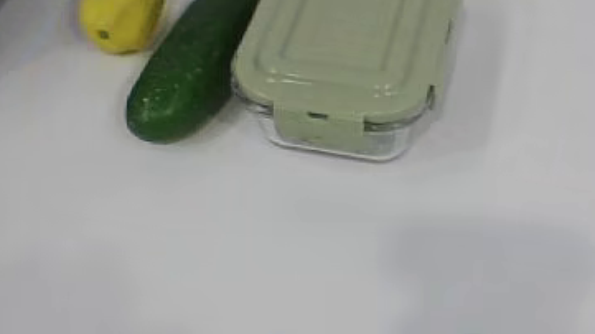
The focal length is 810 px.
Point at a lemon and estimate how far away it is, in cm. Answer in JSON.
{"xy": [122, 4], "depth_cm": 46.6}
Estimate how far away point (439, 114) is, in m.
0.460
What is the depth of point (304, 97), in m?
0.392
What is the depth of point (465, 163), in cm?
43.9
